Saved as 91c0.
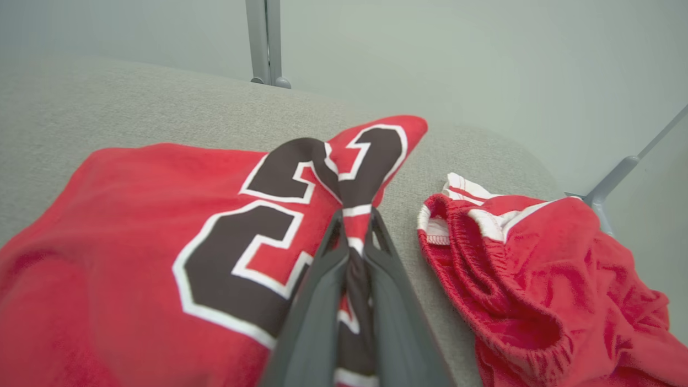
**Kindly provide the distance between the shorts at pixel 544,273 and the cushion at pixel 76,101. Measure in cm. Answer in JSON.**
{"result_cm": 44.4}

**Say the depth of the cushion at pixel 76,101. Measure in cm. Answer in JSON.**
{"result_cm": 27.6}

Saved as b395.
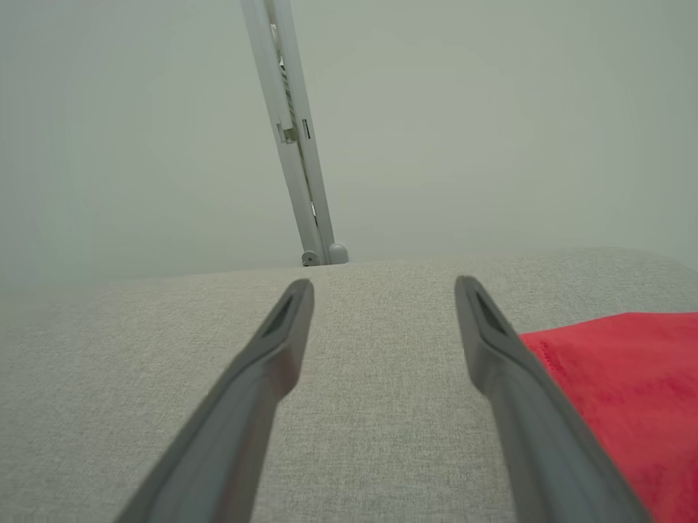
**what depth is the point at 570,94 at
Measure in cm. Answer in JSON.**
{"result_cm": 57.3}

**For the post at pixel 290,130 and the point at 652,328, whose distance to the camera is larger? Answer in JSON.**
{"result": "post at pixel 290,130"}

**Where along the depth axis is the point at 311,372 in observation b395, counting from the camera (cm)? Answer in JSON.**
{"result_cm": 28.4}

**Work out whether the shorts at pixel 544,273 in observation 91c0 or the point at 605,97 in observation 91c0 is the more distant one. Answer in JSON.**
{"result": "point at 605,97 in observation 91c0"}

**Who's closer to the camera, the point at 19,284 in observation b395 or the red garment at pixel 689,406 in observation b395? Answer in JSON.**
{"result": "red garment at pixel 689,406 in observation b395"}

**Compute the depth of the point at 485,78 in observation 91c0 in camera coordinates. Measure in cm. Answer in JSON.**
{"result_cm": 60.5}

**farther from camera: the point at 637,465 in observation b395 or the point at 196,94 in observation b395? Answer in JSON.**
{"result": "point at 196,94 in observation b395"}

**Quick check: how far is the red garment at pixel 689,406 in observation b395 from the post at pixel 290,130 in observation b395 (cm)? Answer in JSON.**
{"result_cm": 66.0}

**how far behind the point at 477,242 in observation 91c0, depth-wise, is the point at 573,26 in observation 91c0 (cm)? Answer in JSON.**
{"result_cm": 33.4}

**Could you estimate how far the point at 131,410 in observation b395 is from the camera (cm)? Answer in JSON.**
{"result_cm": 28.0}

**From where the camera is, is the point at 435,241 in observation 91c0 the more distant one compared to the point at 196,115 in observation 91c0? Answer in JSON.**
{"result": false}

